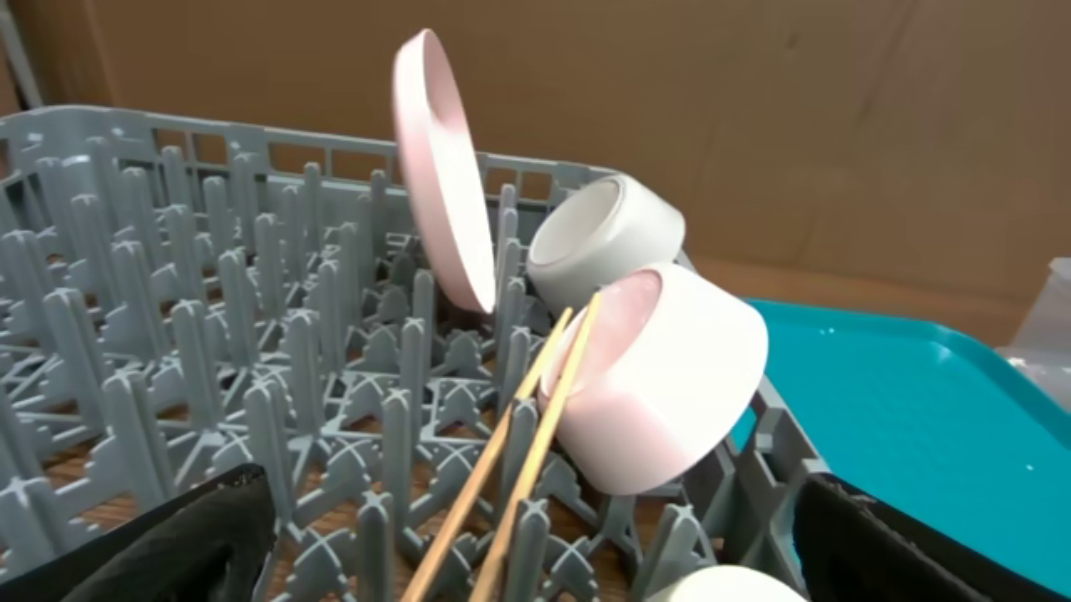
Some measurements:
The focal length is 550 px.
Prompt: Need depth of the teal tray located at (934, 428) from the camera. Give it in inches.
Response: 15.6 inches.

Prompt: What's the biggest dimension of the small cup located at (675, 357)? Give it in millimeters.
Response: 102 millimeters.

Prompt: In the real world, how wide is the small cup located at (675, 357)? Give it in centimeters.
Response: 7.1 centimeters.

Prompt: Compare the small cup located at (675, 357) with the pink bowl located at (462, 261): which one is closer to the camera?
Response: The small cup.

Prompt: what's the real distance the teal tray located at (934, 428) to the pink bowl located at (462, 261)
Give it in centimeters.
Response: 36.6 centimeters.

